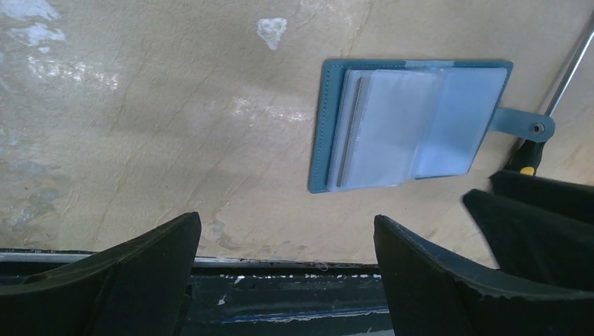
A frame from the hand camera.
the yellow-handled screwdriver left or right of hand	right
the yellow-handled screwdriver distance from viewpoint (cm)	29
